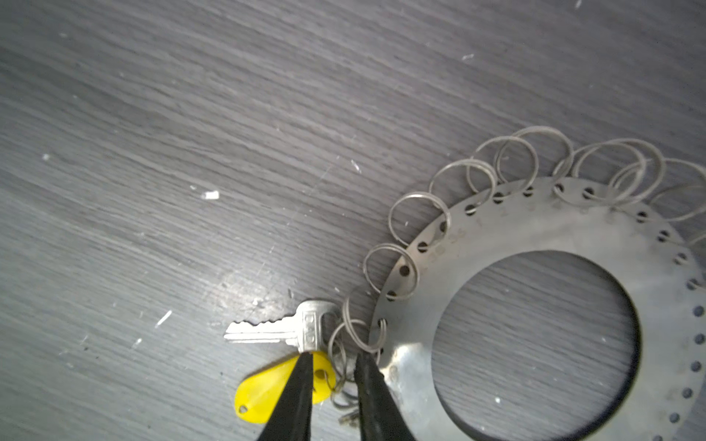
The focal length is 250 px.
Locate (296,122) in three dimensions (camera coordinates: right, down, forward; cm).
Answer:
(-1.6, -3.8, 9.9)

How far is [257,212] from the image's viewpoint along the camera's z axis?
0.341 feet

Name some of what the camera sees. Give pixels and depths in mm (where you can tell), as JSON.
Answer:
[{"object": "silver key", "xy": [267, 328], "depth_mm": 110}, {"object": "yellow tag", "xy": [267, 390], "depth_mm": 109}, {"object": "keyring", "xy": [496, 229]}]

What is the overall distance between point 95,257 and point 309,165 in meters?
0.102

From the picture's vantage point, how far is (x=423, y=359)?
10.9cm

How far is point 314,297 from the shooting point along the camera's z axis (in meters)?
0.107

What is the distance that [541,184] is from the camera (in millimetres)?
99

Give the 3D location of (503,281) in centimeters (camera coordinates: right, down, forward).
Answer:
(7.0, 2.3, 10.4)

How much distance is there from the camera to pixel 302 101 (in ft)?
0.322

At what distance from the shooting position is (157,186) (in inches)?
4.09

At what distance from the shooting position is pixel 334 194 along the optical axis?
0.335 ft

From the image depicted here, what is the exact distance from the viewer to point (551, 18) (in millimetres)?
92

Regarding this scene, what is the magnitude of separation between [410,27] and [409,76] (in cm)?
1.6

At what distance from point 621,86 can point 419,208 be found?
0.086m

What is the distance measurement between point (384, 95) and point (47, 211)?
15.0cm
